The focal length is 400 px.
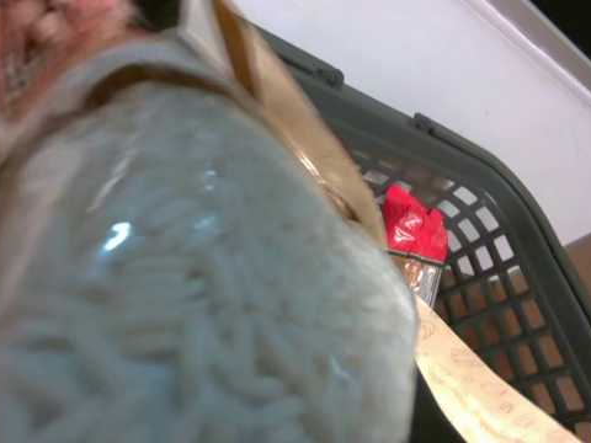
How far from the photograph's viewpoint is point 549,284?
35.2cm

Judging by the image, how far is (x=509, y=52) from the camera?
0.38 m

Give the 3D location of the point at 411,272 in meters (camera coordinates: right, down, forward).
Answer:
(0.117, 0.051, 0.400)

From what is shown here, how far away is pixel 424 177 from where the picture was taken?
1.257ft

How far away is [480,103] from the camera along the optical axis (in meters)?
0.43

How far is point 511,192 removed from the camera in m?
0.40

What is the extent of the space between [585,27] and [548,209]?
0.31 meters

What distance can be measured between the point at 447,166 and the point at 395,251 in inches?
3.74

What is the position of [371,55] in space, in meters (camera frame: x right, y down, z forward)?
(0.069, -0.151, 0.363)

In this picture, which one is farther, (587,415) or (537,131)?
(537,131)

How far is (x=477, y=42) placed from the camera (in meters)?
0.36

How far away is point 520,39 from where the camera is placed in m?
0.37

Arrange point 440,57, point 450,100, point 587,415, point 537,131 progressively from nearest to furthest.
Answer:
1. point 587,415
2. point 440,57
3. point 450,100
4. point 537,131

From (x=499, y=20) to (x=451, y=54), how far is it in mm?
47

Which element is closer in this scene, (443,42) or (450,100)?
(443,42)

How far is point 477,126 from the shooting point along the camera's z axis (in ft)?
1.48

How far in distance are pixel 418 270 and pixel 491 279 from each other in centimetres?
7.9

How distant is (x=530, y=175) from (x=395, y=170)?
0.964 ft

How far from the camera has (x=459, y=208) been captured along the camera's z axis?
0.42 m

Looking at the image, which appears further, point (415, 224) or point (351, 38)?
point (415, 224)

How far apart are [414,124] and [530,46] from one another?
161 mm

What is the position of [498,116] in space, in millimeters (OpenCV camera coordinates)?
(229, -119, 443)

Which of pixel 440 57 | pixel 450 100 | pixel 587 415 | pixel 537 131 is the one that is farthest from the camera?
pixel 537 131
